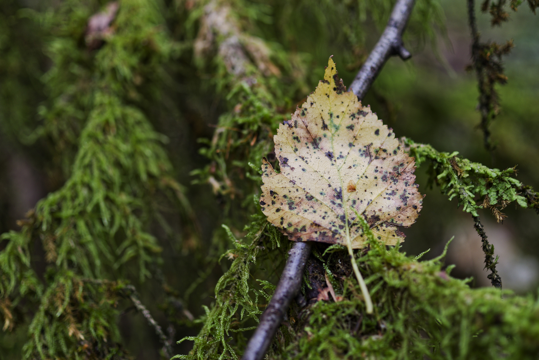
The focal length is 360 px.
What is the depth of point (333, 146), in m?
0.104
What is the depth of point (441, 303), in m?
0.076
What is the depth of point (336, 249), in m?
0.095
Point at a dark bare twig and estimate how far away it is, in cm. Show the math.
Pixel: (487, 254)
Opposite edges: (476, 216), (500, 288)
Apparent size = sqrt((500 - 476)^2 + (288 - 216)^2) = 76 px
Real size: about 2.0 cm
Distance = focal length * real size / apparent size = 360 * 2.0 / 76 = 9.5 cm
